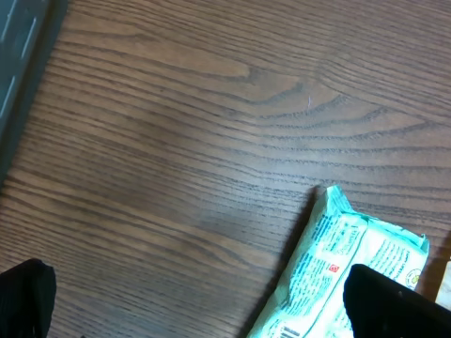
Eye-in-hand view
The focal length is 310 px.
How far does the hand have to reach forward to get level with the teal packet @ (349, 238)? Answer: Projected onto the approach axis, the distance from the fingertips to the teal packet @ (349, 238) comes to 7.5 cm.
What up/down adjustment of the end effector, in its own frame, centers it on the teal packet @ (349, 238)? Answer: The gripper's vertical error to the teal packet @ (349, 238), expressed in its own frame, is 4.5 cm down.
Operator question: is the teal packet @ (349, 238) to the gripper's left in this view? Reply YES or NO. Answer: NO
